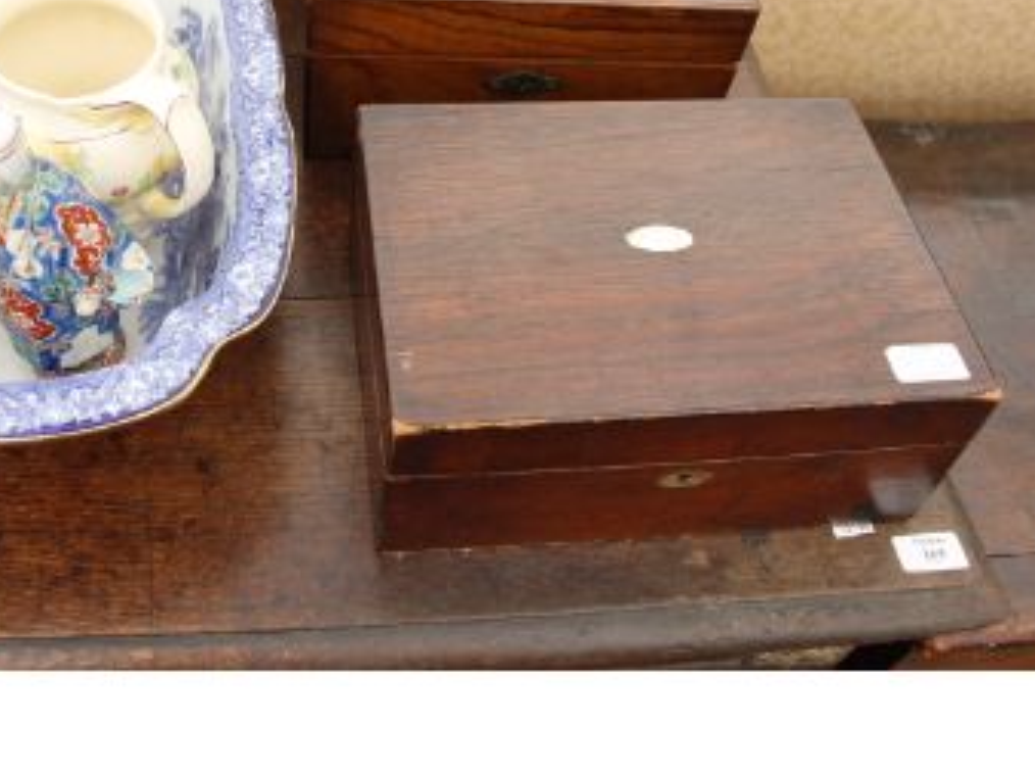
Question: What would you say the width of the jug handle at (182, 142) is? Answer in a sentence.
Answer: It measures about 0.7 in.

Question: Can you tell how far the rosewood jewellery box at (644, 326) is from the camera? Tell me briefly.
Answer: Approximately 32.0 in.

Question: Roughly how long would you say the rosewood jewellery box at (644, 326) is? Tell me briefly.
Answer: 11.9 in end to end.

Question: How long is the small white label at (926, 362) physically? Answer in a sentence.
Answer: That's around 1.4 in.

